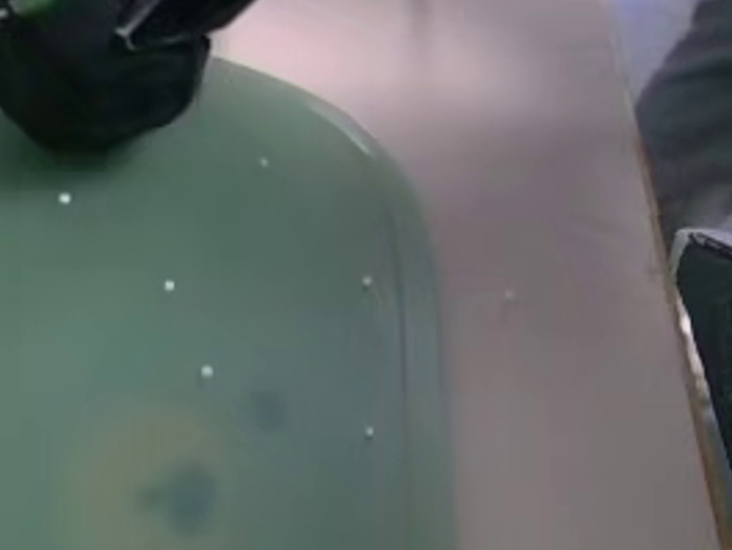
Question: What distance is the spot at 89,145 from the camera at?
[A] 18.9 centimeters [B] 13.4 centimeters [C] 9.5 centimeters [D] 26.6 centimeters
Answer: [D] 26.6 centimeters

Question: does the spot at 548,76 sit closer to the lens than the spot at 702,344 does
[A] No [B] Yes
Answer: [A] No

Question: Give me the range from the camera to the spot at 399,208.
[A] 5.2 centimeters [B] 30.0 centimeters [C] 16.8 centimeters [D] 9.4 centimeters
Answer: [B] 30.0 centimeters

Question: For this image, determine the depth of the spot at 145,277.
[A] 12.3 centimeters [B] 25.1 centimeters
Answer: [B] 25.1 centimeters

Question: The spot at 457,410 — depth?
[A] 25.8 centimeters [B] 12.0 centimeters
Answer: [A] 25.8 centimeters

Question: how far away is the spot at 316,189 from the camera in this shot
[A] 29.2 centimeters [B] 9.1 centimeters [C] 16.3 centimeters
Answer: [A] 29.2 centimeters

